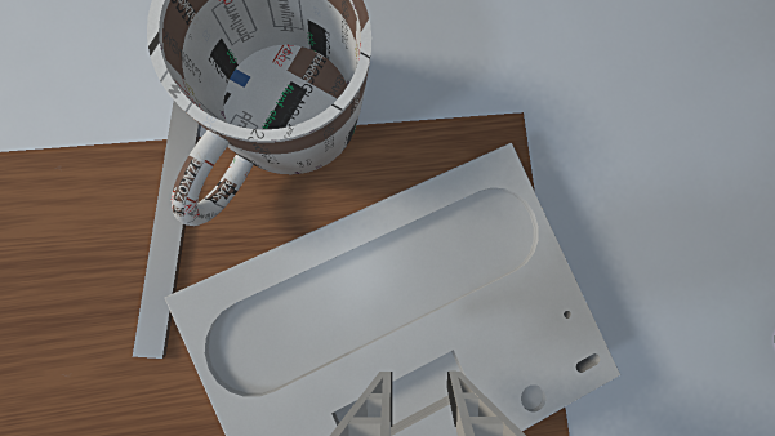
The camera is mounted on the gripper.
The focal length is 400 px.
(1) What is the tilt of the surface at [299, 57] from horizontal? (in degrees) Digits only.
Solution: 0
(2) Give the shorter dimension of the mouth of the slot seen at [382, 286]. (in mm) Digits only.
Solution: 47
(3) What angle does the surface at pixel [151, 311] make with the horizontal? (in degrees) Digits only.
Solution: 0
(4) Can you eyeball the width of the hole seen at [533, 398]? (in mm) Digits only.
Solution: 14
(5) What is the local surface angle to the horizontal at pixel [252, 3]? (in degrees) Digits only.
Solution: 88
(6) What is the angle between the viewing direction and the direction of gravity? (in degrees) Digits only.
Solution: 8
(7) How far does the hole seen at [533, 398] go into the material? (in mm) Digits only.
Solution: 4
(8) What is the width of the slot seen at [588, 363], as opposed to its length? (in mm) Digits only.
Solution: 6
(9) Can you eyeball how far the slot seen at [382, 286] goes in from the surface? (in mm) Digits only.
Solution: 6
